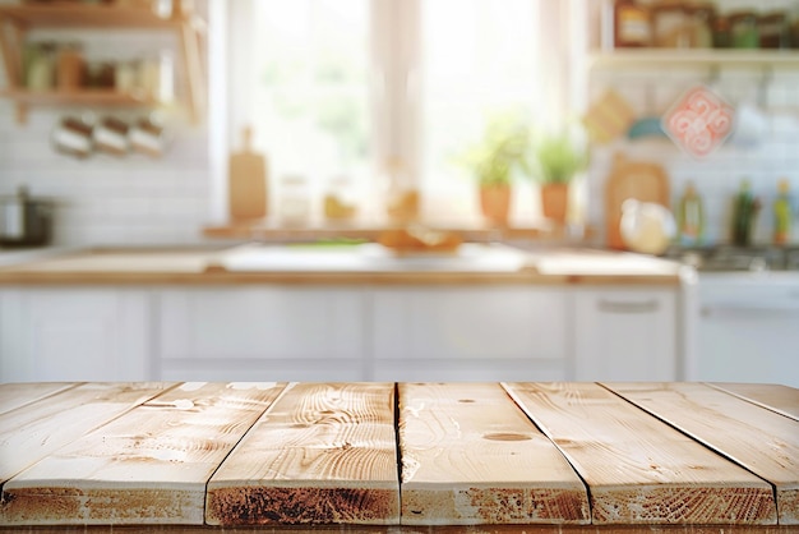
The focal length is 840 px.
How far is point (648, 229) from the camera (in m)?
2.984
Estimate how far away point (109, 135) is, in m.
3.115
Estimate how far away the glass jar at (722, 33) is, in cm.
317.6
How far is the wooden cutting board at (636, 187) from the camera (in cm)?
325.6
